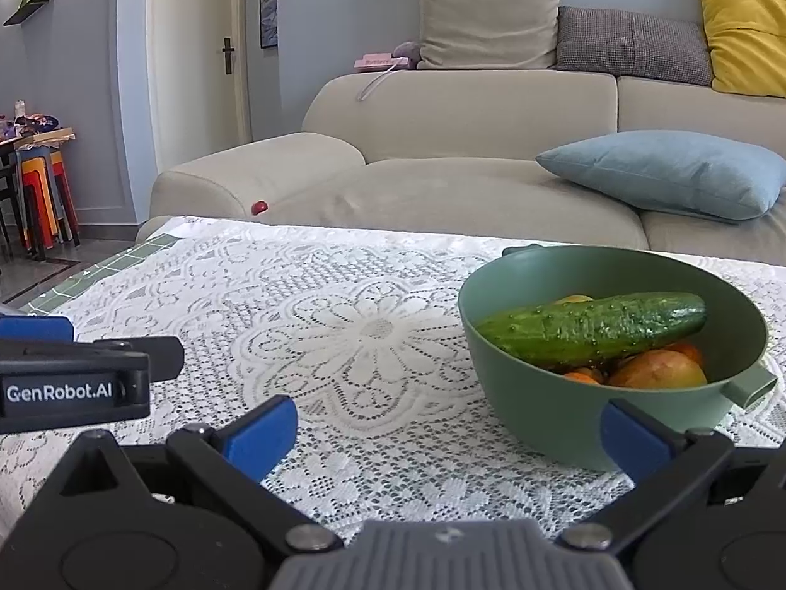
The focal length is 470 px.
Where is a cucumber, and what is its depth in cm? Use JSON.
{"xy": [571, 334], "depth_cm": 26.1}
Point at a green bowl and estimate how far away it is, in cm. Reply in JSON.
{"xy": [550, 411], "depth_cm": 22.0}
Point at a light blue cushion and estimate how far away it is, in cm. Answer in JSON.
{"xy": [672, 171], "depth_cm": 72.0}
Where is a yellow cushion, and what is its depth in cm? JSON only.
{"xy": [753, 18], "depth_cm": 103.7}
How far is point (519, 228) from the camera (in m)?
0.696
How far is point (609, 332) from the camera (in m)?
0.265
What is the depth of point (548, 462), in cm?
26.4
